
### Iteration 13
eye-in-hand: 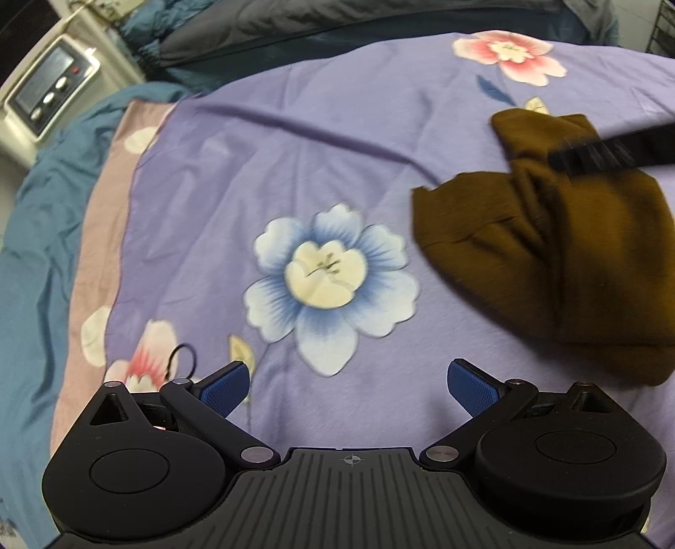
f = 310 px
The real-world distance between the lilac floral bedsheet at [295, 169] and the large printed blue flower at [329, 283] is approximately 130 mm.
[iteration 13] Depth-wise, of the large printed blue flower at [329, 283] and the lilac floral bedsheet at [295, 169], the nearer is the large printed blue flower.
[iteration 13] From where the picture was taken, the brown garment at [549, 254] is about 185 mm away.

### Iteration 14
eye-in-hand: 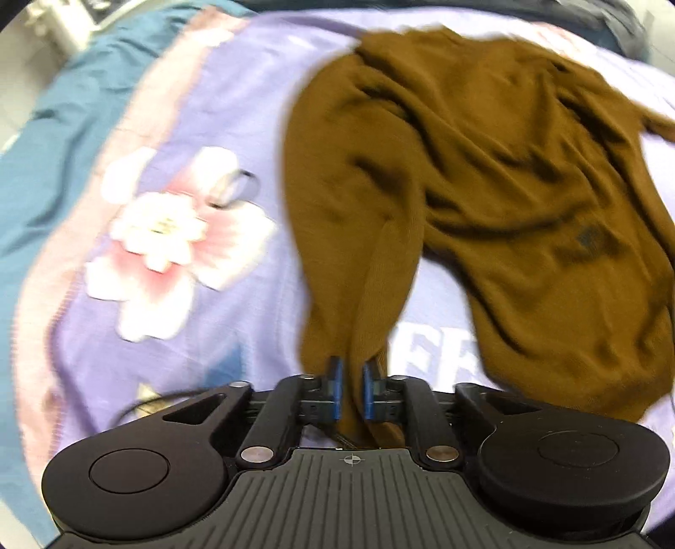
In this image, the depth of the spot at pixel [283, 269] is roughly 197 mm.
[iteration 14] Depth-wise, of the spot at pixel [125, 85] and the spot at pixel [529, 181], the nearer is the spot at pixel [529, 181].
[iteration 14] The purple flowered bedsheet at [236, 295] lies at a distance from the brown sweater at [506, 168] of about 216 mm.

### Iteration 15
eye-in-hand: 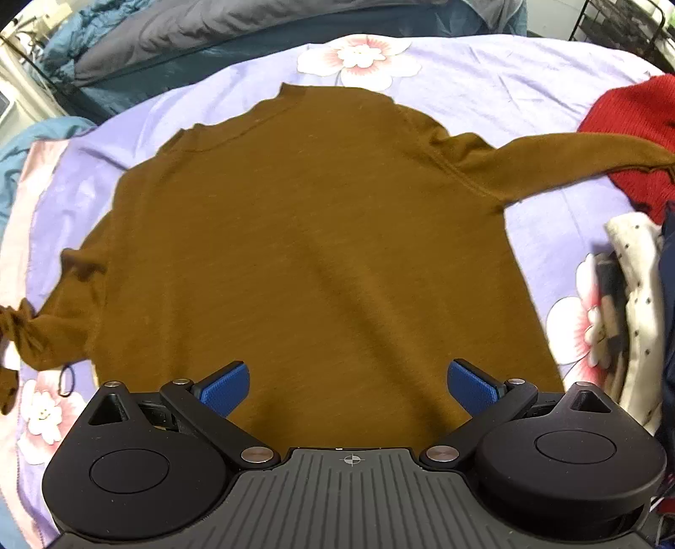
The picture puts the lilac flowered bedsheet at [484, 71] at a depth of 329 mm.
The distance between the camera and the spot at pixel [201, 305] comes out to 245 mm.

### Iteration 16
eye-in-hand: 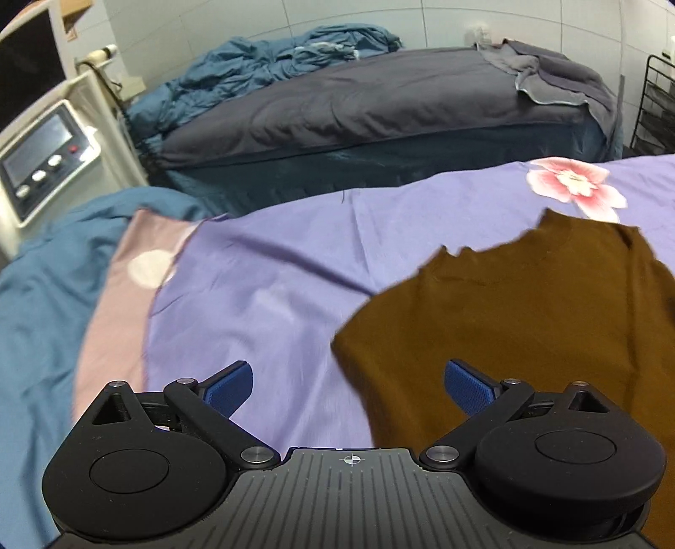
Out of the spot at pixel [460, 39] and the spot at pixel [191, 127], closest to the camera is the spot at pixel [191, 127].
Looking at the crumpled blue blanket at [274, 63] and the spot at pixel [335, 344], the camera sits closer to the spot at pixel [335, 344].
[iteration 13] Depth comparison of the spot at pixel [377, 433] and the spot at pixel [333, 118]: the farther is the spot at pixel [333, 118].
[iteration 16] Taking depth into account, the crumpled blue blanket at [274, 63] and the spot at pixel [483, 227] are 1040 mm apart.

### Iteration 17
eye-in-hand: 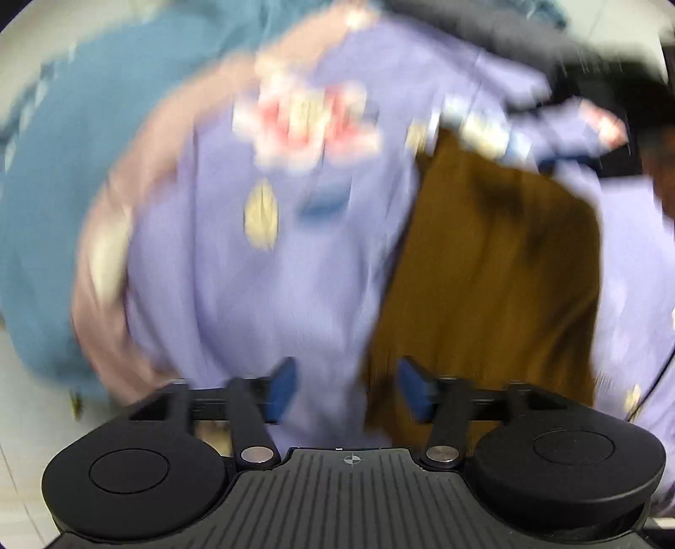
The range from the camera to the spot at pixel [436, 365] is 221 mm.
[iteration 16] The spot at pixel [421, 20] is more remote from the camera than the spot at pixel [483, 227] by 615 mm.
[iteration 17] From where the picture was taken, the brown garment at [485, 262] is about 257 mm away.
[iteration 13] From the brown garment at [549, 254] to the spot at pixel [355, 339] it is 153 mm.
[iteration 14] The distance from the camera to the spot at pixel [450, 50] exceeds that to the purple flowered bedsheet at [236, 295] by 91 mm.
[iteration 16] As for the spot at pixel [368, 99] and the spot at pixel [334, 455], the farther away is the spot at pixel [368, 99].
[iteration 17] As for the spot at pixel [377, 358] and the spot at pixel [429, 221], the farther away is the spot at pixel [429, 221].
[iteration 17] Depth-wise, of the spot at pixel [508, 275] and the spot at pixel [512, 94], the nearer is the spot at pixel [508, 275].
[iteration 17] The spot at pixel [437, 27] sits 798 mm from the camera.
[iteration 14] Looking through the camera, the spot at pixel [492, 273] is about 182 mm away.
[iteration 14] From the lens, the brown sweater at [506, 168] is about 213 mm away.
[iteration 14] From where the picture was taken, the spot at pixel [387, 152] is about 223 mm away.
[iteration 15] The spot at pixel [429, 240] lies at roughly 259 mm from the camera.
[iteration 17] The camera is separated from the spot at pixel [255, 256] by 234 mm.
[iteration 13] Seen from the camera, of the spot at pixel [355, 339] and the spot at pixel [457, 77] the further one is the spot at pixel [457, 77].
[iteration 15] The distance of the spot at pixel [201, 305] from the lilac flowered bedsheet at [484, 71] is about 442 mm.
